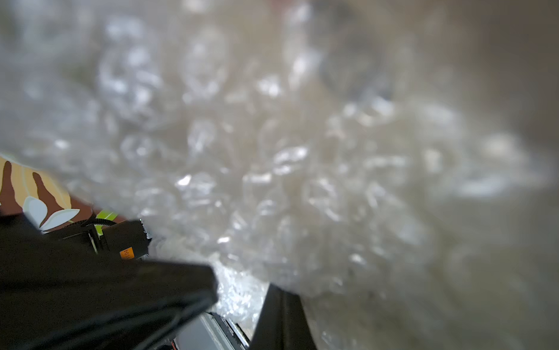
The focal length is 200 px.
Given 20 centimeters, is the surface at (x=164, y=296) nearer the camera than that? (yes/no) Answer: Yes.
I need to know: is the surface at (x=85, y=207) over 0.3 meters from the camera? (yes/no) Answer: Yes.
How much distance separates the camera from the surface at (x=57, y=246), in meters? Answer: Approx. 0.064 meters.
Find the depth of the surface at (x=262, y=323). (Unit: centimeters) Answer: Approx. 6.7 centimeters.
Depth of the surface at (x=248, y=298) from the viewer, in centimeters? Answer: Approx. 10.5 centimeters.
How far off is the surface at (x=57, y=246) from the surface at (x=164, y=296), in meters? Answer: Approx. 0.038 meters.
